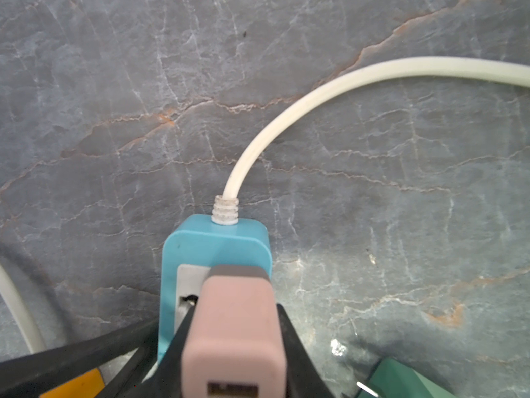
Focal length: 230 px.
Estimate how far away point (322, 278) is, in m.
0.125
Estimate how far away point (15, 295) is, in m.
0.139
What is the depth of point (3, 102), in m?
0.140
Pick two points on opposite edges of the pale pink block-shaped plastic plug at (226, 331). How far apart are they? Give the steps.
Physical size ≈ 2.4 cm
Edge pixels: (189, 331), (280, 331)
Size in the image = 280 − 189 = 91 px
